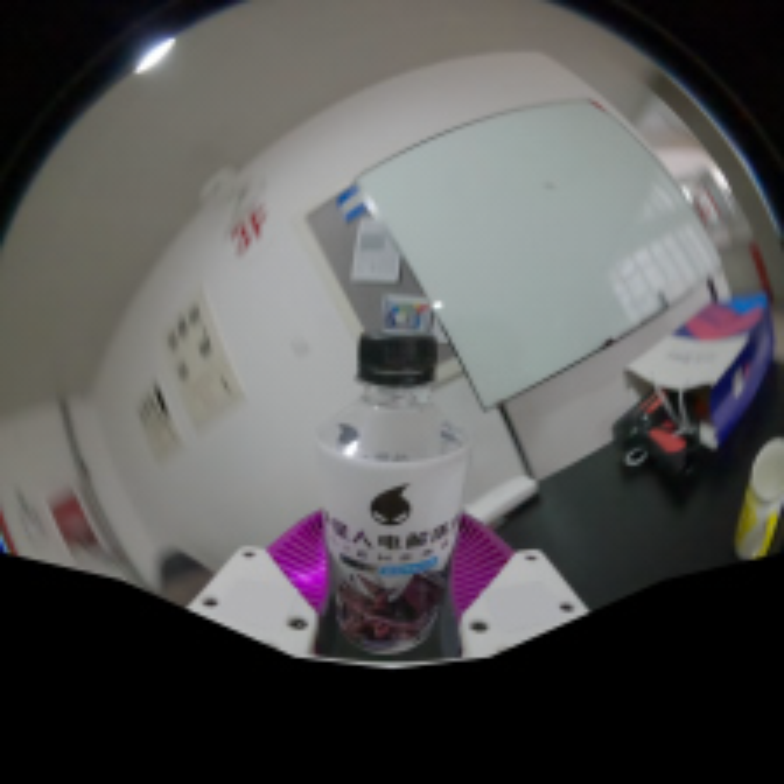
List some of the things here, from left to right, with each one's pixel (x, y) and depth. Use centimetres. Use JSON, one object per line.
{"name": "grey notice board", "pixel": [330, 229], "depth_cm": 126.0}
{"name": "glass whiteboard", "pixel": [544, 236], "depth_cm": 72.7}

